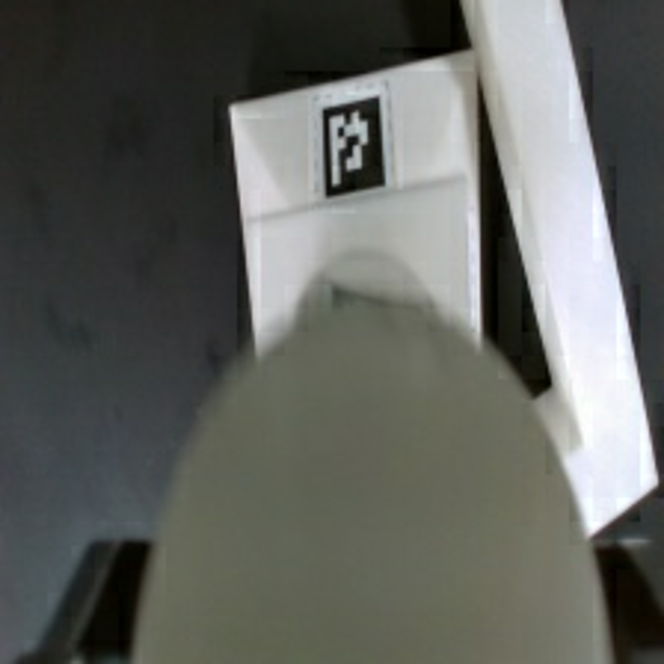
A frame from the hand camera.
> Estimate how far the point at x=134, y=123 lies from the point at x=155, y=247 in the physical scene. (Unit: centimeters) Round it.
roughly 3 cm
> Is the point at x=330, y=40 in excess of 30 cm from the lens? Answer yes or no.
no
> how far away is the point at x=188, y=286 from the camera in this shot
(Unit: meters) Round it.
roughly 0.19 m
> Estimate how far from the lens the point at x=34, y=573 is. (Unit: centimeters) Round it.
roughly 22 cm
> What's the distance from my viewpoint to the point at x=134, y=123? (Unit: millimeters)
roughly 182 mm
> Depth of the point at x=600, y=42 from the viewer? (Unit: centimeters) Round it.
roughly 17 cm
